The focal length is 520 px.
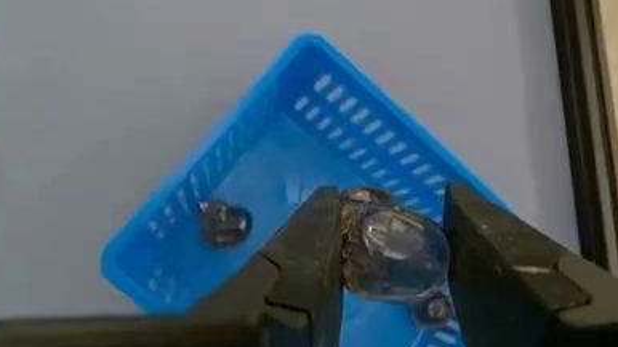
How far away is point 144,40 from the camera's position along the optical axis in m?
0.23

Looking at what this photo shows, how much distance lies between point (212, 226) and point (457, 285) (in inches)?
5.57

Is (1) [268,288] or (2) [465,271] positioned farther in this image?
(2) [465,271]

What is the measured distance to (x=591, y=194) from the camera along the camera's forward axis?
0.937 ft

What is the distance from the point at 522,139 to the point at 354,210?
0.22 m

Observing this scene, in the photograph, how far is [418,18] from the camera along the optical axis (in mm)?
278

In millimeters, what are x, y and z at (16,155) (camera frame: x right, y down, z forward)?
(-117, -7, 214)

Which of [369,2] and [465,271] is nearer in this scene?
[465,271]

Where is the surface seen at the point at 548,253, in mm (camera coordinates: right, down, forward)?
(34, 11, 73)

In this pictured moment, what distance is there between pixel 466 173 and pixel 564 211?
0.12m

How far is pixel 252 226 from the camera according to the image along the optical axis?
0.23m

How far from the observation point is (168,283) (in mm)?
207

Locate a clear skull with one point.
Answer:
[396, 243]

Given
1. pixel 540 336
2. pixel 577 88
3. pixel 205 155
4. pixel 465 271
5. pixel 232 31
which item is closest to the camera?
pixel 540 336

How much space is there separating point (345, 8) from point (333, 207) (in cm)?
19.6

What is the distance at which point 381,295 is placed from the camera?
9.7 centimetres

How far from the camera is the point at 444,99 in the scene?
10.87 inches

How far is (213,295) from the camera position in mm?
67
